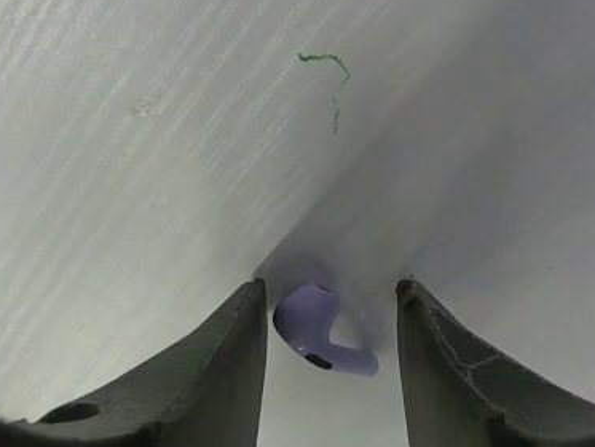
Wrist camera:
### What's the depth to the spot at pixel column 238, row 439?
Roughly 0.103m from the viewpoint.

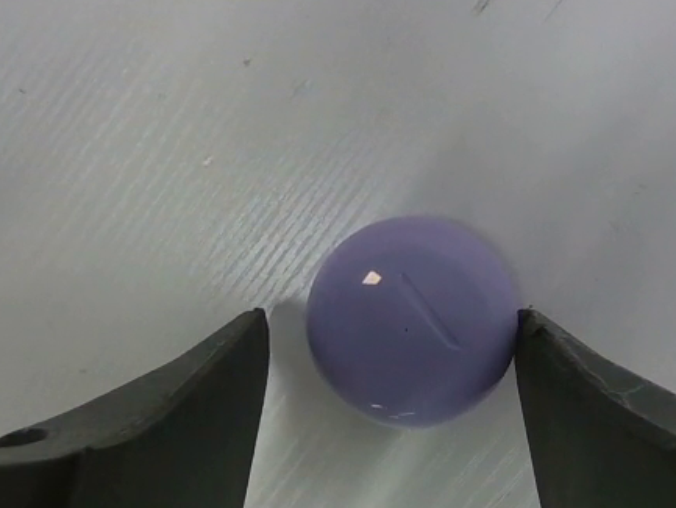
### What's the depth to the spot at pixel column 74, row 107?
Roughly 0.167m from the viewpoint.

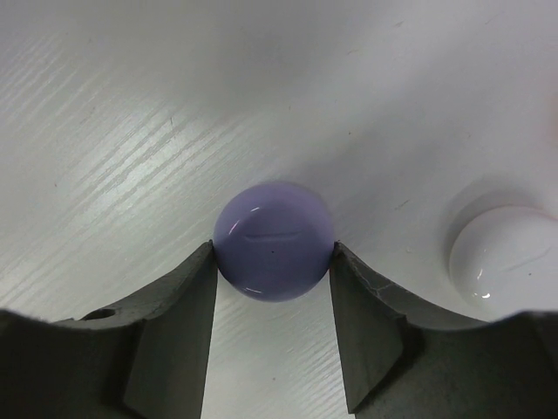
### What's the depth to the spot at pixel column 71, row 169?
Roughly 0.144m from the viewpoint.

